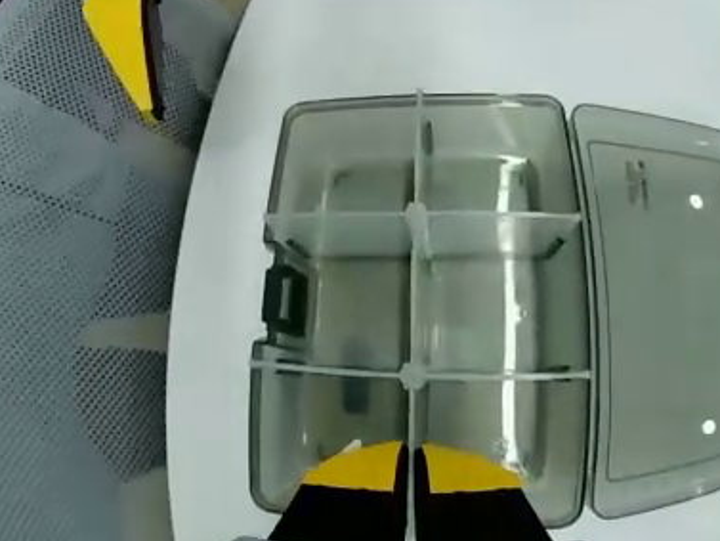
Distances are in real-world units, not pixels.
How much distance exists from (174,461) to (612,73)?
0.331m

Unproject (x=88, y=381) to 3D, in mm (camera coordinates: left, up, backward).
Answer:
(175, -69, -209)

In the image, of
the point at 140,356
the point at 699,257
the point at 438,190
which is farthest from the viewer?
the point at 140,356

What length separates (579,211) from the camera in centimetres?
13.1

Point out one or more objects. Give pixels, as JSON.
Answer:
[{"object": "clear divider", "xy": [415, 299]}]

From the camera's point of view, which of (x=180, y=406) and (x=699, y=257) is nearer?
(x=699, y=257)

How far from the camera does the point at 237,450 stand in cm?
18.1

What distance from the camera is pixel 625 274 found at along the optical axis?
132 mm

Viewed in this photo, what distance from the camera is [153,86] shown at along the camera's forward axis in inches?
3.81

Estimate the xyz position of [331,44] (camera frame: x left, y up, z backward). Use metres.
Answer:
(0.022, 0.142, -0.229)

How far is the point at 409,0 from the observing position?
0.743ft

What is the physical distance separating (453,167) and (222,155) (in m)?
0.133

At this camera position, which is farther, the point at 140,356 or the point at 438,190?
the point at 140,356

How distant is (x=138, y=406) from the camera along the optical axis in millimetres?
228

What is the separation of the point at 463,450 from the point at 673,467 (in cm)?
9.1

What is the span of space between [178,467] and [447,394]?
0.488ft

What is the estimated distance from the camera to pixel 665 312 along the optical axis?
126mm

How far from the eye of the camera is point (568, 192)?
14.2 cm
